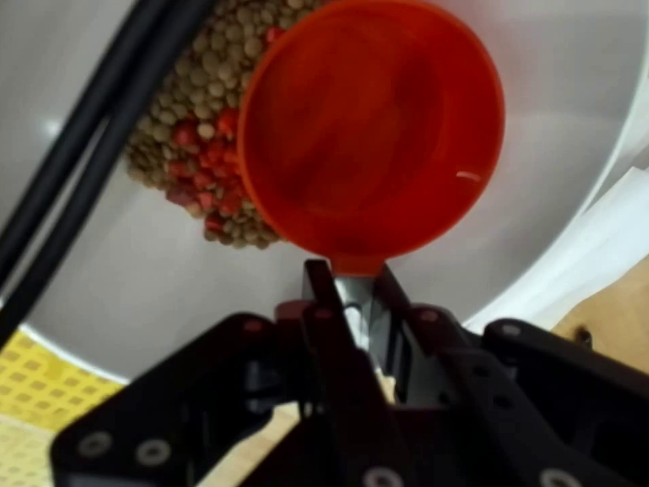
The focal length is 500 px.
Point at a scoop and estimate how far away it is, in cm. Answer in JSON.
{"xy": [370, 134], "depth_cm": 18.6}
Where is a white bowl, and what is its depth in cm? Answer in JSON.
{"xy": [148, 285], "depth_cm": 17.7}
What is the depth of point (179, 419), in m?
0.090
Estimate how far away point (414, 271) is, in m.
0.201
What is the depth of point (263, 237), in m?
0.204
